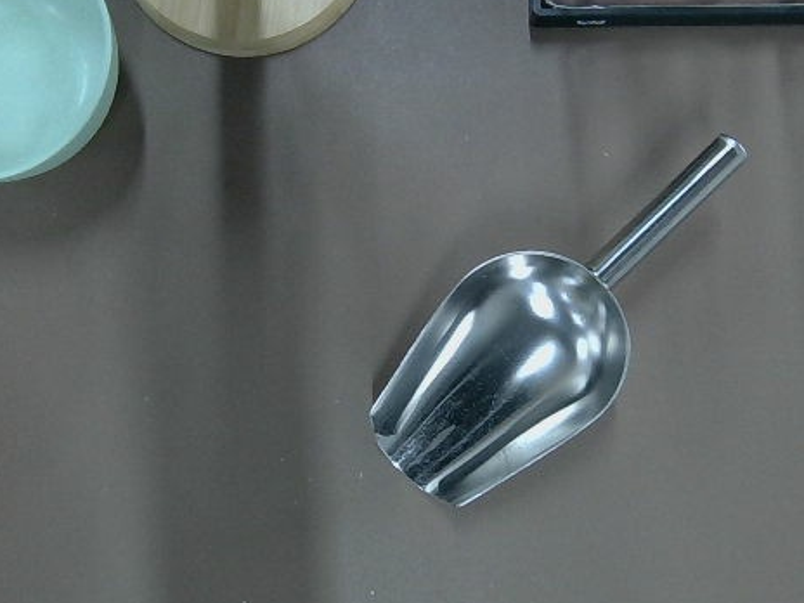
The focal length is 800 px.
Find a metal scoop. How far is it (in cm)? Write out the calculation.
Location: (518, 361)
Edges: (406, 473), (737, 142)
Size in the image = √((737 - 406)² + (473 - 142)²) = 468 px
Real size ≈ 23.8 cm
Distance from the camera = focal length · real size / size in the image = 800 · 23.8 / 468 = 40.7 cm
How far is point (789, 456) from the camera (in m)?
0.44
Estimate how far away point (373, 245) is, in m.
0.45
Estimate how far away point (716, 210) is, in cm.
44.6
